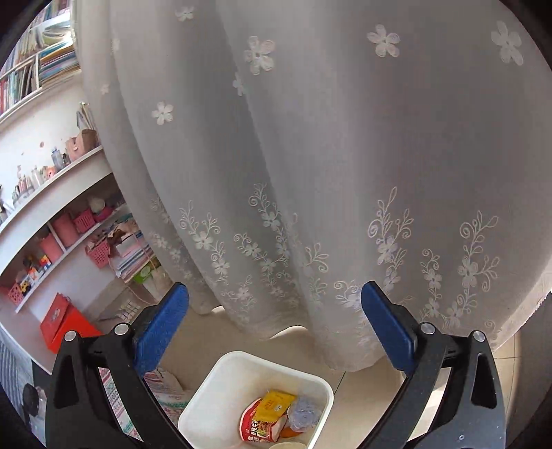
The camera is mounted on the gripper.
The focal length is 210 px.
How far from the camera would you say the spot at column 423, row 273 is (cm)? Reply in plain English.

25.5 cm from the camera.

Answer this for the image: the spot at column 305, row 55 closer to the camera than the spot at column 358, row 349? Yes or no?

Yes

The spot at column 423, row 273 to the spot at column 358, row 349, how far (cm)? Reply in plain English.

I get 21.1 cm.

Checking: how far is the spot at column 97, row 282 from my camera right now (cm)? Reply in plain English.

Looks like 88.2 cm.

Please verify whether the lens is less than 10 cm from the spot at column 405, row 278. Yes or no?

No

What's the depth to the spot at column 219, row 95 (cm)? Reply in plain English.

27.4 cm from the camera.

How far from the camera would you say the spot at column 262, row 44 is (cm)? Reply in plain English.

Estimated at 12.8 cm.

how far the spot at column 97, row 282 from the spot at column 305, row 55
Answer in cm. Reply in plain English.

I get 138.6 cm.

